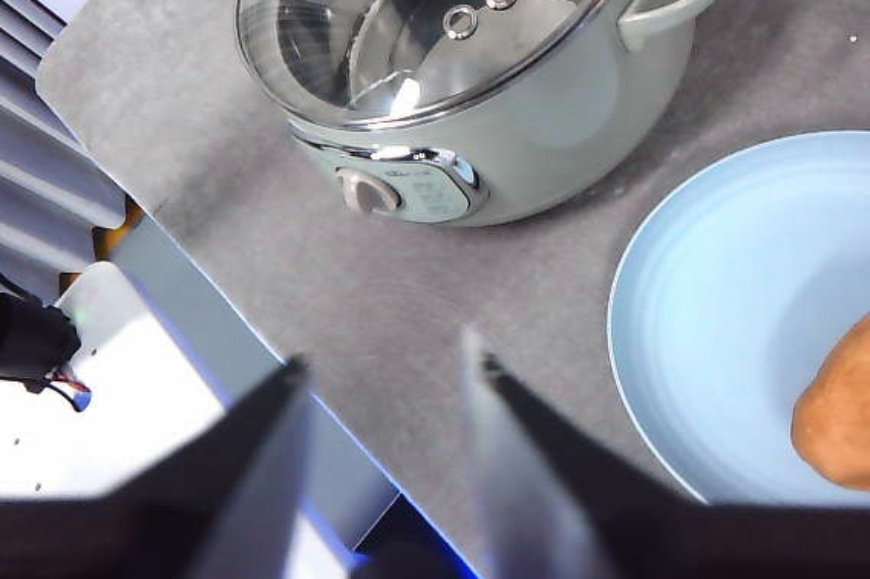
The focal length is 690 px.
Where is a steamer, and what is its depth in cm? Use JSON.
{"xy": [549, 114], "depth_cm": 32.9}
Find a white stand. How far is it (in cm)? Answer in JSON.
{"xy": [60, 406], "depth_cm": 59.3}
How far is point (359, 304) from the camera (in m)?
0.452
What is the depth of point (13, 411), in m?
0.613
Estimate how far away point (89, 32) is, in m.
0.734
